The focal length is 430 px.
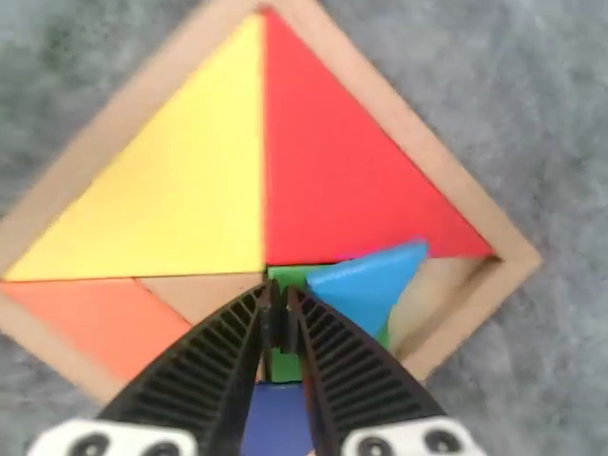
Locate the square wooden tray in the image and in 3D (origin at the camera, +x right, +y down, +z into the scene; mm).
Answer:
(512, 256), at (67, 11, 136)

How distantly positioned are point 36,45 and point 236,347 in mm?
97

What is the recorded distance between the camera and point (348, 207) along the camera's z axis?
0.128 metres

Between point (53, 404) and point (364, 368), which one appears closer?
point (364, 368)

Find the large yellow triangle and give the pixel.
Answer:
[180,199]

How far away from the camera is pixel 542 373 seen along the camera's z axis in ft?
0.498

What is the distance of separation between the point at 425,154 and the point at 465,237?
2.9 centimetres

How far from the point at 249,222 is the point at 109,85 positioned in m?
0.054

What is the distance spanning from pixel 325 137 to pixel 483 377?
0.099 meters

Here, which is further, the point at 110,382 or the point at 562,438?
the point at 562,438

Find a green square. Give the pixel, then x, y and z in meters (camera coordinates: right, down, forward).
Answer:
(286, 277), at (-0.004, 0.016, 0.129)

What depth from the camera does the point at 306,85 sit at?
121mm

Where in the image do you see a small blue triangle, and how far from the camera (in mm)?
(367, 279), 128 mm

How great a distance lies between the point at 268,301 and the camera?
115mm

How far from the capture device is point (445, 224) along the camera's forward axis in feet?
0.435

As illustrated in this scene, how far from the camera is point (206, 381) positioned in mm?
90

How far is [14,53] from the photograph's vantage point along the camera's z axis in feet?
0.383

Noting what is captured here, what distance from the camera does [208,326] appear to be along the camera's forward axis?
0.338 feet

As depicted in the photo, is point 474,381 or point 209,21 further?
point 474,381

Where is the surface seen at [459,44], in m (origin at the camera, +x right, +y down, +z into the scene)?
(0.048, -0.054, 0.130)

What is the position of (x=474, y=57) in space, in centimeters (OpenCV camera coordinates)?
(5.3, -5.0, 13.1)
